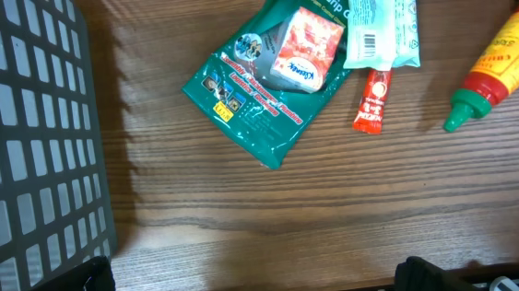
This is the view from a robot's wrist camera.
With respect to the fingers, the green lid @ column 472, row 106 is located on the right.
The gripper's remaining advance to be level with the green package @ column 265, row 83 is 26.2 cm.
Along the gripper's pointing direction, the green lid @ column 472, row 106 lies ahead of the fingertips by 24.2 cm.
